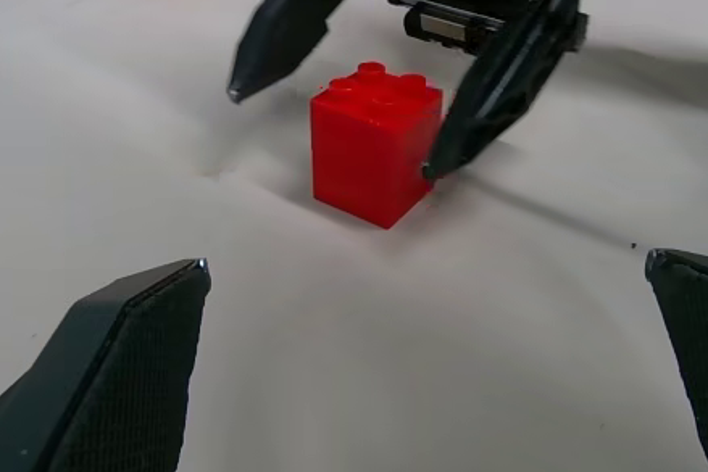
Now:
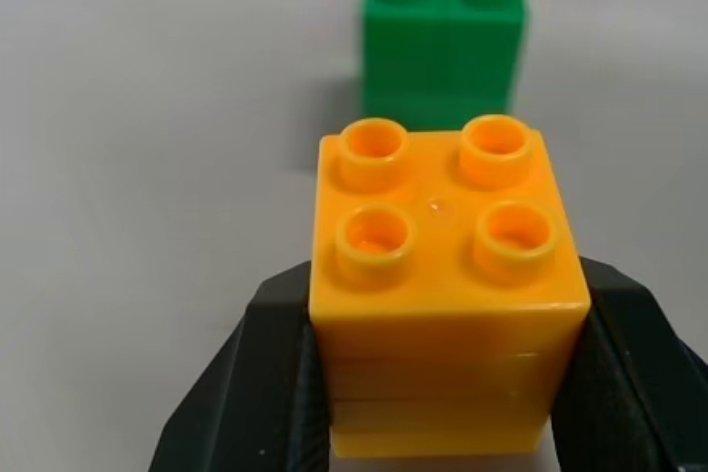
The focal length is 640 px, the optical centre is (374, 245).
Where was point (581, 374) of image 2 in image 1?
on the gripper
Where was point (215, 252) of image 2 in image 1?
out of view
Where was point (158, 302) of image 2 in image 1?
out of view
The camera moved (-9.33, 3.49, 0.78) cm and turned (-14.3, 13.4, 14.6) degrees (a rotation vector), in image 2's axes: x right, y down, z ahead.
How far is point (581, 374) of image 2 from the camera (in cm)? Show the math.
In image 1: it moves with the camera, so can't triangulate
Estimated depth ≈ 7.7 cm
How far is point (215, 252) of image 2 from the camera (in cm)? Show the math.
In image 1: out of view, so can't triangulate
Estimated depth ≈ 12.1 cm
